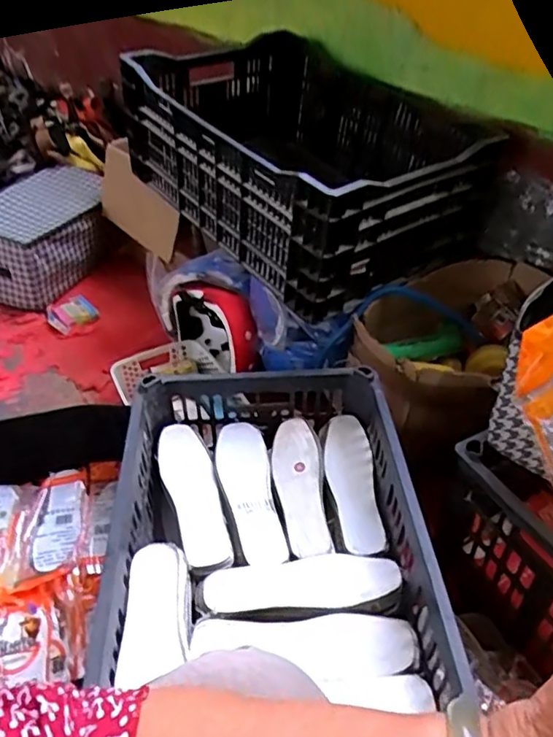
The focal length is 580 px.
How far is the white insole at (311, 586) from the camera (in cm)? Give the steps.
Endpoints: (197, 593), (403, 580)
True span ≈ 23.8 cm
Span in the image = √((403 − 197)² + (593 − 580)²) = 206 px
Distance from the camera = focal length × true span ÷ span in the image = 580 × 23.8 ÷ 206 = 67.0 cm
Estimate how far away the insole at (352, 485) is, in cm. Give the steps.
Endpoints: (340, 415), (363, 555)
True span ≈ 19.6 cm
Span in the image = √((363 − 340)² + (555 − 415)²) = 142 px
Distance from the camera = focal length × true span ÷ span in the image = 580 × 19.6 ÷ 142 = 80.1 cm
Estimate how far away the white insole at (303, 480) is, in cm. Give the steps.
Endpoints: (290, 418), (309, 557)
True span ≈ 19.1 cm
Span in the image = √((309 − 290)² + (557 − 418)²) = 140 px
Distance from the camera = focal length × true span ÷ span in the image = 580 × 19.1 ÷ 140 = 79.1 cm
